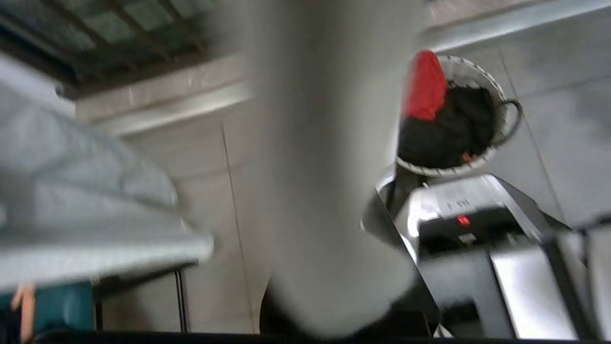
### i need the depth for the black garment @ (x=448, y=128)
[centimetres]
88.5 centimetres.

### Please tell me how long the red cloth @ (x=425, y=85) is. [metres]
0.186 metres.

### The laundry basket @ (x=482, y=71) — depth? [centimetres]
87.0 centimetres.

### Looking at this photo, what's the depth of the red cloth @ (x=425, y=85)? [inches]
34.2 inches.

